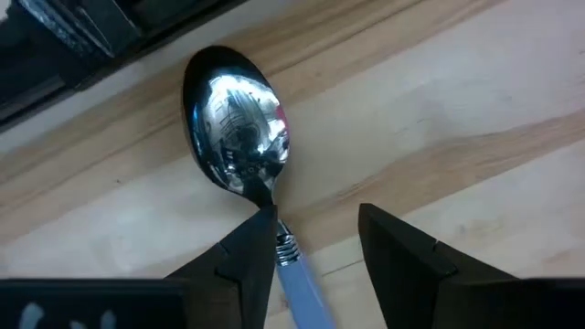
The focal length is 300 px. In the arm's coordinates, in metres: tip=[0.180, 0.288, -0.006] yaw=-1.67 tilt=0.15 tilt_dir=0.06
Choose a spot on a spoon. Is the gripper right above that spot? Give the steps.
Spoon: pixel (236, 128)
Going straight down, the gripper lands at: (321, 215)
Gap right in the picture ≈ -0.029 m
Gap up in the picture ≈ 0.034 m
Picture right, in the arm's axes = (cos(yaw), sin(yaw)) = (cos(-1.67), sin(-1.67)) = (-0.099, -0.995)
Picture up, in the arm's axes = (-sin(yaw), cos(yaw)) = (0.995, -0.099)
Move = gap right × picture right + gap up × picture up = -0.029 × (-0.099, -0.995) + 0.034 × (0.995, -0.099) = (0.037, 0.025) m
Target = tip + move = (0.180, 0.288) + (0.037, 0.025) = (0.217, 0.313) m
Distance to move = √(0.037² + 0.025²) = 0.045 m
Lined up (within 0.02 m)? 0.045 ≥ 0.02, so no
